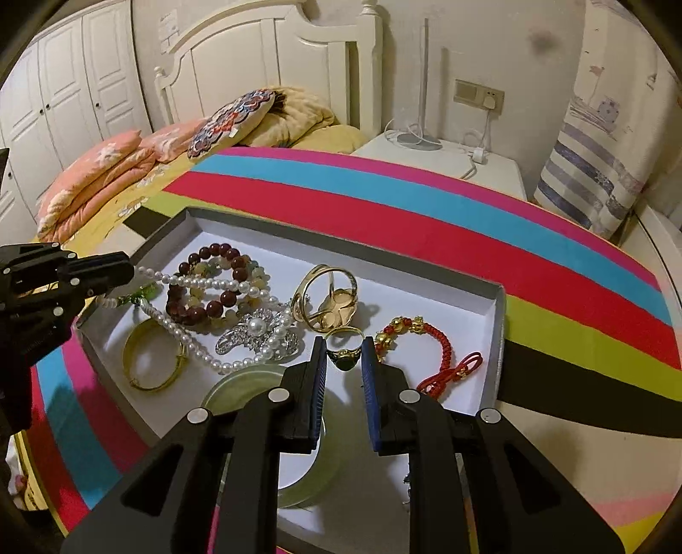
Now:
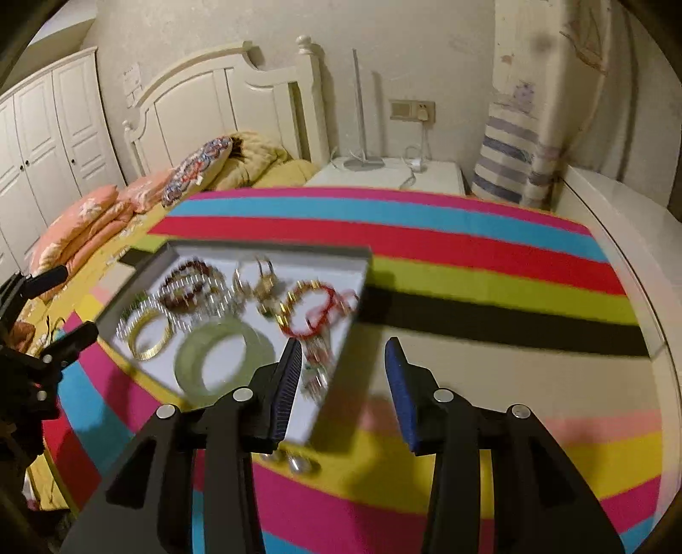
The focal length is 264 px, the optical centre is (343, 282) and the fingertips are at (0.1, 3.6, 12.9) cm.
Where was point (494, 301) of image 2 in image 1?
[599, 369]
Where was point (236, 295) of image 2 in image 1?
[291, 321]
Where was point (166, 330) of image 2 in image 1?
[178, 356]
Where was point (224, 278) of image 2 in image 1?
[270, 284]
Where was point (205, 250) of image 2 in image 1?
[242, 231]
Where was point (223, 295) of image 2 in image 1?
[269, 316]
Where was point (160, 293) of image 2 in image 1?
[171, 290]
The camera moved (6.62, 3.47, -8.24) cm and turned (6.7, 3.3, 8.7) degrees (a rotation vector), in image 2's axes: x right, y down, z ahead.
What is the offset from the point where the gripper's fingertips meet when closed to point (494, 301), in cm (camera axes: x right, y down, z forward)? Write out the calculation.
Match in image 1: (599, 369)
Lens distortion: too large to triangulate
Estimated depth ≈ 21.0 cm
Right of the camera ≈ 13.7 cm
Down from the camera ≈ 1.7 cm
Offset = (right, down, depth) - fingertips = (13.7, 1.7, 21.0) - (0.1, 3.6, 12.9) = (13.6, -1.9, 8.1) cm
Would the fingertips close on that exact spot? no
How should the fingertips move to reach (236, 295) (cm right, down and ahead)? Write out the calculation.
Match in image 1: (291, 321)
Lens distortion: small
With the camera's turn undone = (291, 321) rotated by (-6.7, -3.3, -8.7) degrees = (283, 363)
Shift in y = 363 - 295 = 68 px
Pixels from centre = 363 - 282 = 81 px
Depth = (focal length · move down - pixels from centre · move ahead) / shift = (264 · 3.47 - 81 · (-8.24)) / 68 = (916.08 - (-667.44)) / 68 = 1583.52 / 68 = 23.3 cm
Right of the camera ≈ -10.0 cm
Down from the camera ≈ 1.2 cm
Offset = (right, down, depth) - fingertips = (-10.0, 1.2, 23.3) - (0.1, 3.6, 12.9) = (-10.1, -2.4, 10.4) cm
Would the fingertips close on that exact spot? no
